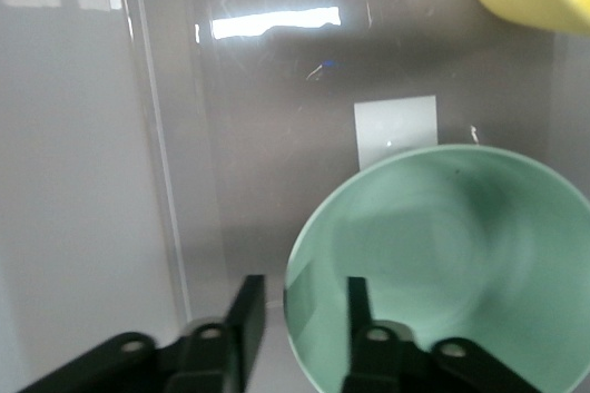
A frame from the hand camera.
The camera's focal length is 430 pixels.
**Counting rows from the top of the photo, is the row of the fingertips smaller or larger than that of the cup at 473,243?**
larger

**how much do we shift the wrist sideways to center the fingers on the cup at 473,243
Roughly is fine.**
right by 77 mm

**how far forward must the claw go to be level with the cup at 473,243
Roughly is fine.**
about 39 mm

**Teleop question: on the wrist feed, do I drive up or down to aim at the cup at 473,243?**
up

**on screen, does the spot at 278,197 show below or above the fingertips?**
above

